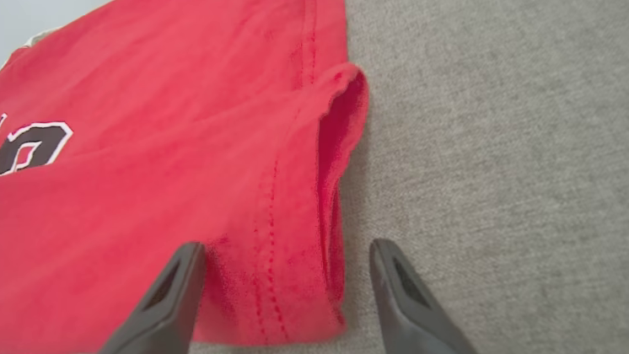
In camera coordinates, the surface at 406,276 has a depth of 0.092 meters.
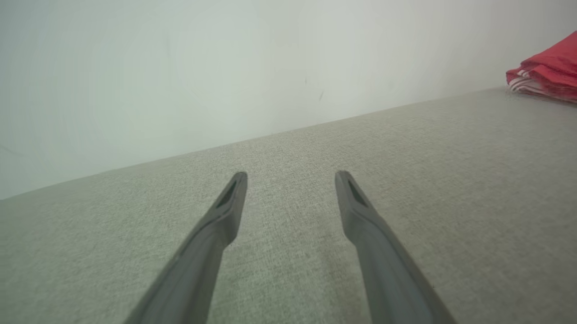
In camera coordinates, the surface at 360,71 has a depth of 0.491 meters.
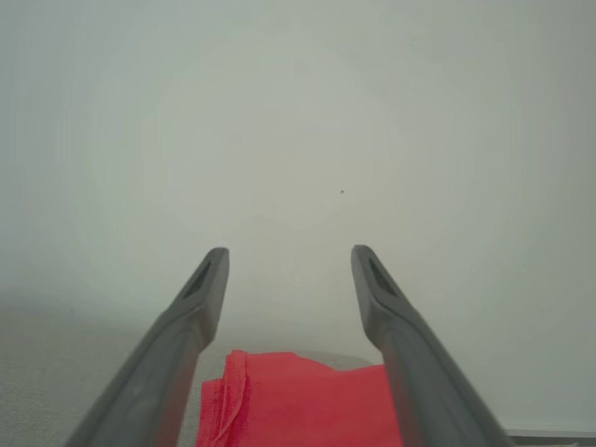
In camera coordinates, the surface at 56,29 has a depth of 0.411 meters.
